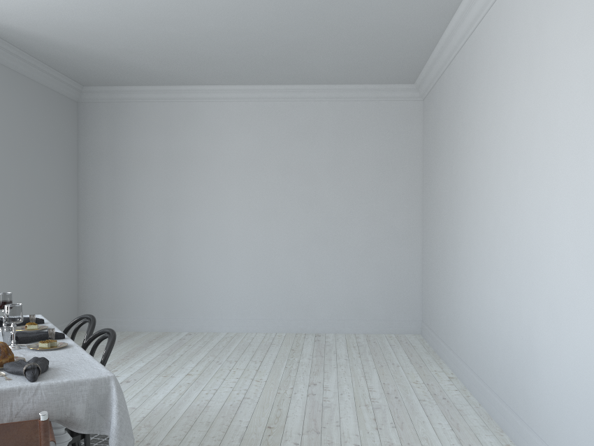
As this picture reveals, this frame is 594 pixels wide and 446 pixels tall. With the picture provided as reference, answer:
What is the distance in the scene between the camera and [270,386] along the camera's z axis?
5544 millimetres

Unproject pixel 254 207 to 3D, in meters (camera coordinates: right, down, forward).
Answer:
(-0.58, -0.20, 8.49)

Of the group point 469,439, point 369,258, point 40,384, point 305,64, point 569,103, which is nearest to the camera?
point 40,384

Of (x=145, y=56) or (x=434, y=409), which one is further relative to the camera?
(x=145, y=56)

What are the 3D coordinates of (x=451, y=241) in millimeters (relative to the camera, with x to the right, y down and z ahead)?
(1596, 191, 6366)

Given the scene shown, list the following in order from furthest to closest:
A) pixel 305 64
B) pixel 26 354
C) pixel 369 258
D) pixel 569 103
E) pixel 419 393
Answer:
pixel 369 258, pixel 305 64, pixel 419 393, pixel 569 103, pixel 26 354

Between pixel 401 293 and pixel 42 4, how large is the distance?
5455mm

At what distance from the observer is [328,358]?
6.74m

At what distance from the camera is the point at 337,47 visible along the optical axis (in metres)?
6.63

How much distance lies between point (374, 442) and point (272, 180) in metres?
4.91

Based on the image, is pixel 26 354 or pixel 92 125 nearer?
pixel 26 354

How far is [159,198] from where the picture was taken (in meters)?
8.55

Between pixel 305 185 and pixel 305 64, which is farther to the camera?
pixel 305 185

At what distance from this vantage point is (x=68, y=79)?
8.02 meters

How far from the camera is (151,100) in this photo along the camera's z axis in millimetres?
8559

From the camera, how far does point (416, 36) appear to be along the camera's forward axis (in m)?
6.23

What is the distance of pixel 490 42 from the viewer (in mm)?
4895

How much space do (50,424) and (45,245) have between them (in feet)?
19.0

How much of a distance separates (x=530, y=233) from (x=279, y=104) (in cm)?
518

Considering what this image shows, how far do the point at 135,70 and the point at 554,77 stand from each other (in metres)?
5.47

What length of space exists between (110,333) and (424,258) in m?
5.73

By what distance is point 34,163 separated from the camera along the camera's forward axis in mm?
7369

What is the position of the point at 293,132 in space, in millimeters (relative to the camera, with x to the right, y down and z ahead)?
(-42, -1230, 8466)
